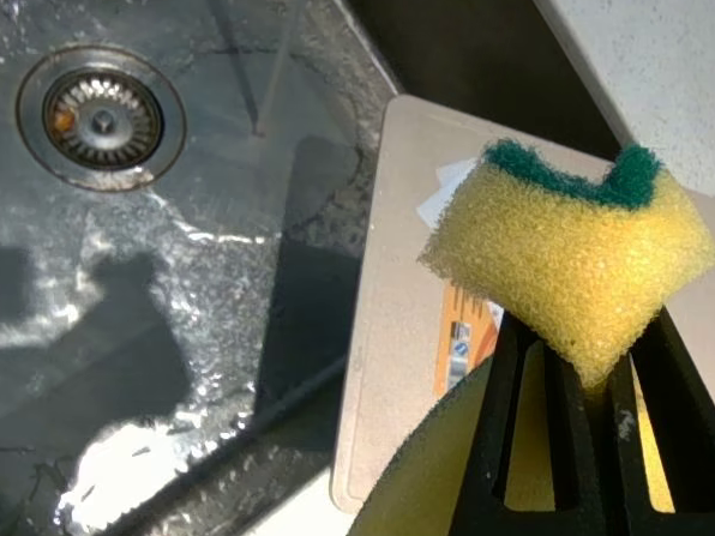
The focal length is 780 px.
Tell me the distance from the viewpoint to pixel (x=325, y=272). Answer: 67.2 centimeters.
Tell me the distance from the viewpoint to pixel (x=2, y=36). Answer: 63.4 centimeters.
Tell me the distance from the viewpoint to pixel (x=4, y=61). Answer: 63.1 centimeters.
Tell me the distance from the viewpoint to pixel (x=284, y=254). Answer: 66.5 centimeters.
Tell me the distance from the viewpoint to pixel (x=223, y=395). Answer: 62.4 centimeters.
